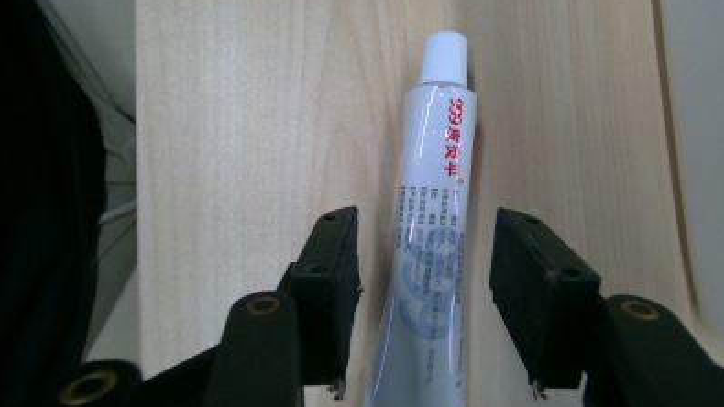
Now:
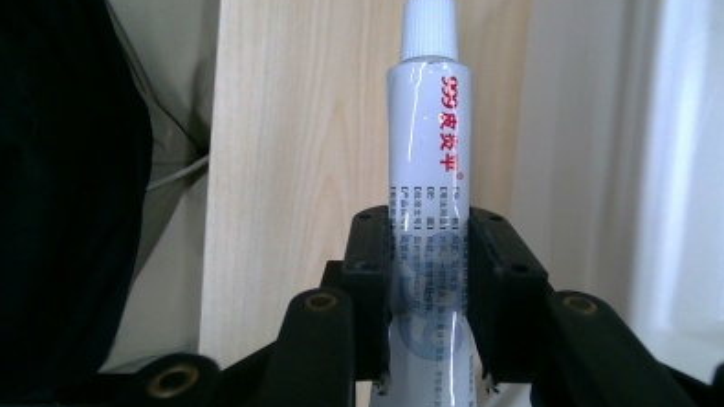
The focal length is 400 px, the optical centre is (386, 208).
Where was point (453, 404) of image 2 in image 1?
moved
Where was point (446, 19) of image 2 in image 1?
moved
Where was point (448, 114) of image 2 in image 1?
moved
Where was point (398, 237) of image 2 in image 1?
moved
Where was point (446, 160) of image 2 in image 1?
moved
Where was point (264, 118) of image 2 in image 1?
[220, 48]
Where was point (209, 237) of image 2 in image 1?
[146, 258]
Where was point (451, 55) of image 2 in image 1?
moved
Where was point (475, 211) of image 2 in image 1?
on the gripper
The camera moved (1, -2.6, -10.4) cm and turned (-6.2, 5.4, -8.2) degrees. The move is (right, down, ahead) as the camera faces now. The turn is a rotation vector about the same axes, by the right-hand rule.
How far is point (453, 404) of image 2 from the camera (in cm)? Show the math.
In image 1: it moved, so can't triangulate
Estimated depth ≈ 9.5 cm
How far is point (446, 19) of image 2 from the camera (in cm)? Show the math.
In image 1: it moved, so can't triangulate
Estimated depth ≈ 10.6 cm
